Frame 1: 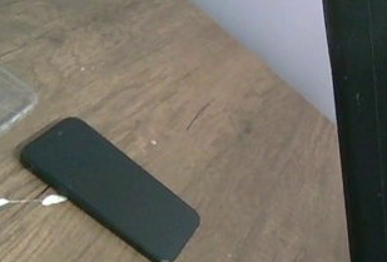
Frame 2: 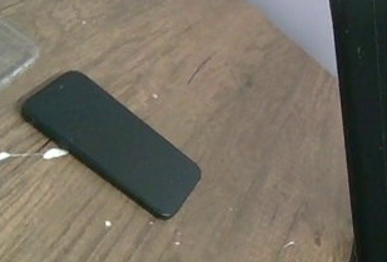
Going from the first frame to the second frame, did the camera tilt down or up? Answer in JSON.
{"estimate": "down"}
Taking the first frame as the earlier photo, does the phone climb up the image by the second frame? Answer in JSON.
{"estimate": "yes"}
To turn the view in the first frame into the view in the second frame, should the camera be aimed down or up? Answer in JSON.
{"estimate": "down"}
